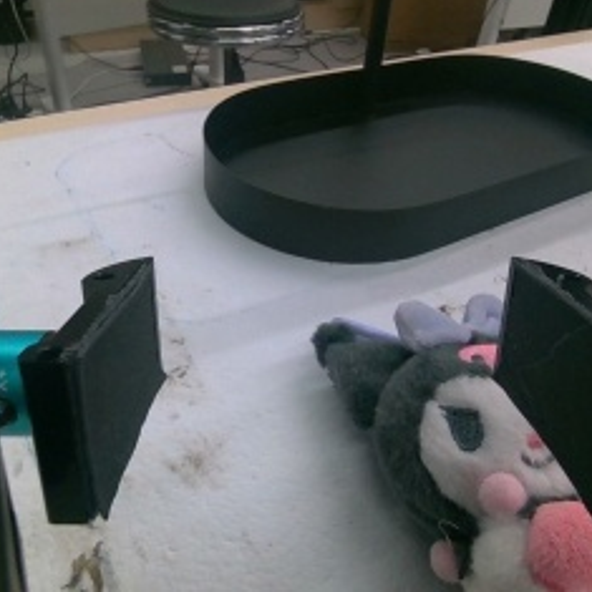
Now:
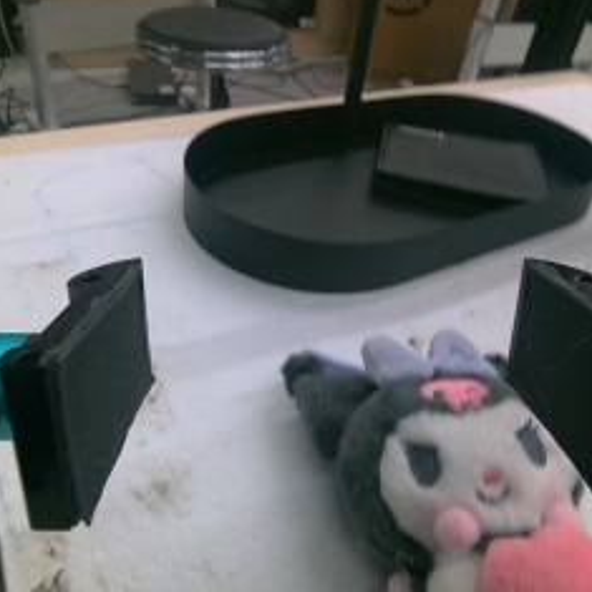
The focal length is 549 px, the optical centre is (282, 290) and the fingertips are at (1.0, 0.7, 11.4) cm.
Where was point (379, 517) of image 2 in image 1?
[419, 484]
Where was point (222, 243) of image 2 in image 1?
[246, 216]
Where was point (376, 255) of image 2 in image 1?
[406, 222]
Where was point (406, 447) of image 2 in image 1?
[446, 412]
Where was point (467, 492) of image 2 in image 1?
[512, 456]
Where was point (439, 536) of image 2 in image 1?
[484, 501]
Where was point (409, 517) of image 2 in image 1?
[451, 483]
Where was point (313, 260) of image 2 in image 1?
[341, 229]
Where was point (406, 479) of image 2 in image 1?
[448, 445]
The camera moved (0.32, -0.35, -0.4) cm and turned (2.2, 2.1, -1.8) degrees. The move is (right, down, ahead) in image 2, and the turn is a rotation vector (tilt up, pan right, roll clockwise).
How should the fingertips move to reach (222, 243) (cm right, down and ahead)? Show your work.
Same point in image 1: (246, 216)
Lens distortion: small
With the camera's turn undone = (246, 216) rotated by (-2.2, -2.1, 1.8) degrees = (228, 236)
Shift in y = 236 − 243 = -7 px, too small to triangulate
Depth by eye ≈ 27.0 cm
Right of the camera = (x − centre x) × depth ÷ focal length = (222 − 282) × 27.0 ÷ 549 = -3.0 cm
Down from the camera = (y − centre y) × depth ÷ focal length = (243 − 290) × 27.0 ÷ 549 = -2.3 cm
From the fingertips = (right, down, depth) − fingertips = (-3.0, -2.3, 27.0) − (1.0, 0.7, 11.4) = (-4.0, -3.0, 15.6) cm
Between the fingers? no
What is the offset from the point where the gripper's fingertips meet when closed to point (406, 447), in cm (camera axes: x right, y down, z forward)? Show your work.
Same point in image 1: (446, 412)
Lens distortion: small
With the camera's turn undone = (446, 412) rotated by (-2.2, -2.1, 1.8) degrees = (422, 438)
Shift in x = 422 − 406 = 16 px
Pixels from centre = 422 − 282 = 140 px
Depth = (focal length × move right − pixels from centre × move ahead) ÷ shift = (549 × 0.32 − 140 × (-0.4)) ÷ 16 = (175.68 − (-56)) ÷ 16 = 231.68 ÷ 16 = 14.5 cm
Right of the camera = (x − centre x) × depth ÷ focal length = (406 − 282) × 14.5 ÷ 549 = 3.3 cm
Down from the camera = (y − centre y) × depth ÷ focal length = (447 − 290) × 14.5 ÷ 549 = 4.1 cm
From the fingertips = (right, down, depth) − fingertips = (3.3, 4.1, 14.5) − (1.0, 0.7, 11.4) = (2.3, 3.4, 3.1) cm
Between the fingers? no
